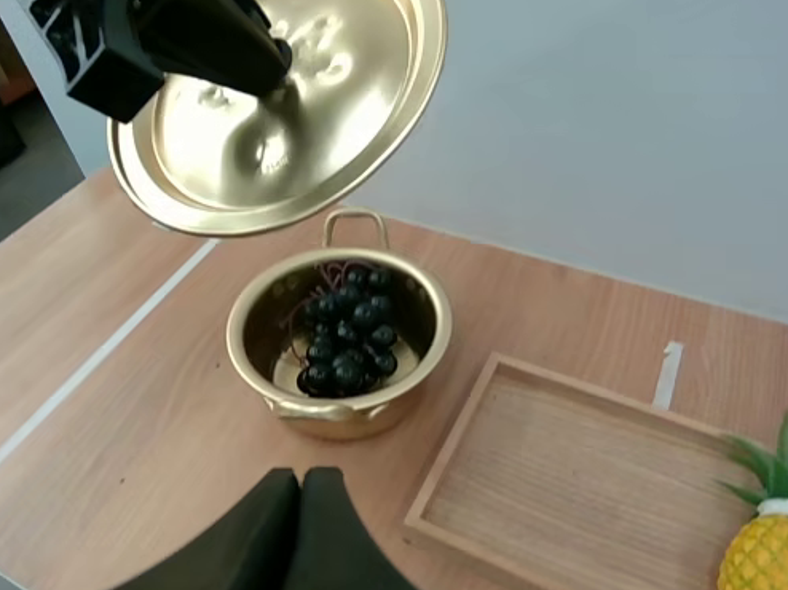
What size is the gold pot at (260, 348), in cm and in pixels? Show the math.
Actual size ≈ 15.7 cm
Edges: (281, 264), (410, 408)
Size in pixels = √((410 - 281)² + (408 - 264)²) = 193 px
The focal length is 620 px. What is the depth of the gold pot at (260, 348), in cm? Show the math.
Depth = focal length · actual size / size in pixels = 620 · 15.7 / 193 = 50.4 cm
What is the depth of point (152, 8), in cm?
21.9
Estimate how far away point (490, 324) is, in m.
0.539
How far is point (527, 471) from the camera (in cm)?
43.2
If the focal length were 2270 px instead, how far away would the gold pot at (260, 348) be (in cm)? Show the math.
Depth = focal length · actual size / size in pixels = 2270 · 15.7 / 193 = 184.7 cm
